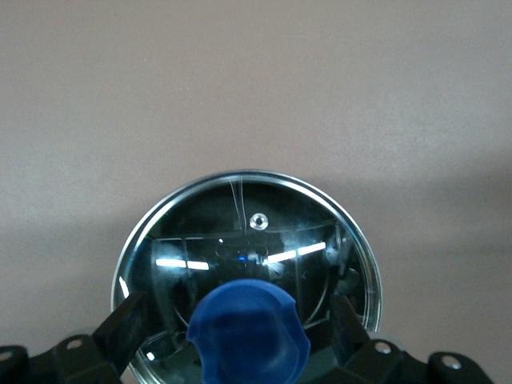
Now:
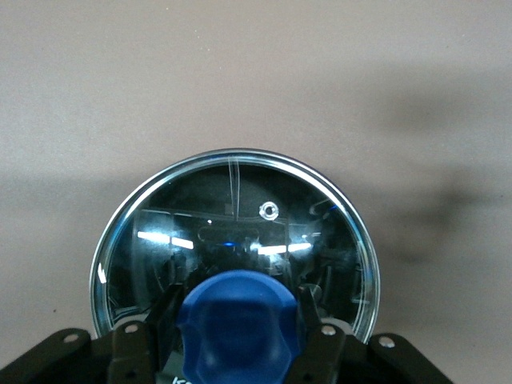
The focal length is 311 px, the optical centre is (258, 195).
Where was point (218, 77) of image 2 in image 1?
[200, 112]
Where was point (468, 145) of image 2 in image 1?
[445, 134]
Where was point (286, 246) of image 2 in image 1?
[281, 258]
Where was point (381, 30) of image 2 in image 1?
[343, 44]
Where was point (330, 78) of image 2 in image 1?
[304, 95]
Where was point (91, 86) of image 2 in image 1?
[87, 139]
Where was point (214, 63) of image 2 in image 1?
[194, 100]
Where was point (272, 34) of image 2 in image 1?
[243, 64]
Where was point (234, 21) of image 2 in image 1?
[207, 59]
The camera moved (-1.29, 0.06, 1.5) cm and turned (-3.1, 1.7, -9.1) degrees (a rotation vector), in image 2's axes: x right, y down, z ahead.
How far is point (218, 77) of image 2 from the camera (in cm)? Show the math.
Same point in image 1: (200, 112)
Lens distortion: small
Without the rotation = (200, 112) rotated by (3.1, -1.7, 9.1) degrees = (205, 84)
Shift in x = 205 - 218 = -13 px
Pixels from centre = 205 - 258 = -53 px
Depth = (focal length × move right - pixels from centre × move ahead) / shift = (311 × (-1.29) - (-53) × 1.5) / (-13) = (-401.19 - (-79.5)) / (-13) = -321.69 / (-13) = 24.7 cm
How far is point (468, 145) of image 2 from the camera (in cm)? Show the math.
Same point in image 1: (445, 134)
Lens distortion: small
Without the rotation = (445, 134) rotated by (3.1, -1.7, 9.1) degrees = (443, 147)
Shift in x = 443 - 468 = -25 px
Pixels from centre = 443 - 258 = 185 px
Depth = (focal length × move right - pixels from centre × move ahead) / shift = (311 × (-1.29) - 185 × 1.5) / (-25) = (-401.19 - 277.5) / (-25) = -678.69 / (-25) = 27.1 cm
